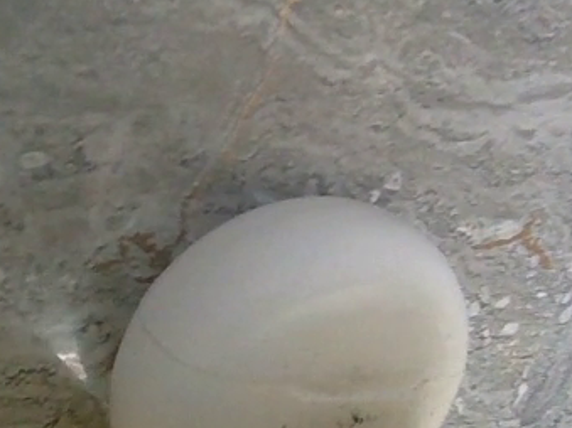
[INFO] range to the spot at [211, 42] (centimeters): 7.6
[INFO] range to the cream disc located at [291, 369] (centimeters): 7.4
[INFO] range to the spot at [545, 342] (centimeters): 13.3
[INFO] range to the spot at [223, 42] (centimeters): 7.6
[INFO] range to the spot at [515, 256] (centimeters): 11.7
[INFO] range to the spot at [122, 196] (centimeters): 7.8
